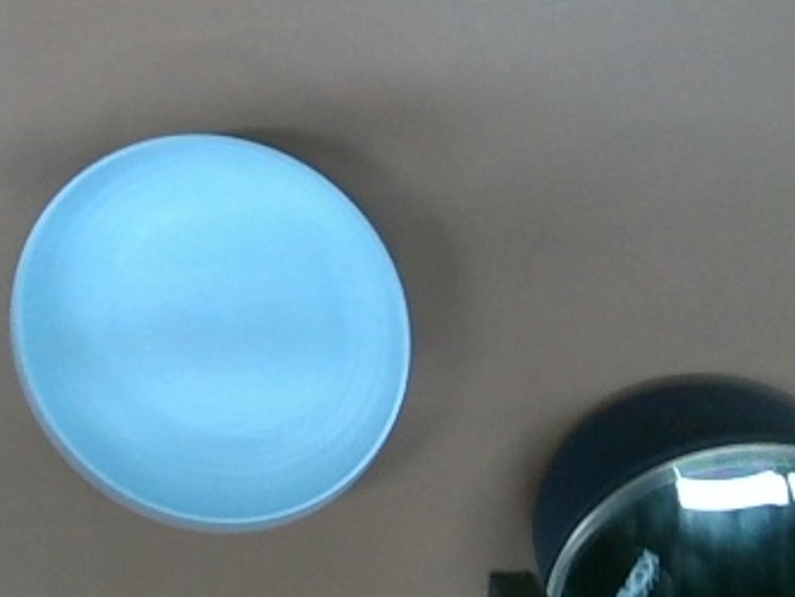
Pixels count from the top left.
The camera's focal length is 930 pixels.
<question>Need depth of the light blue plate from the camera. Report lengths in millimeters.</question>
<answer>Roughly 477 millimetres from the viewpoint.</answer>
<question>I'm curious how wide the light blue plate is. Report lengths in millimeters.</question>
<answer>About 199 millimetres, judging by the image.</answer>
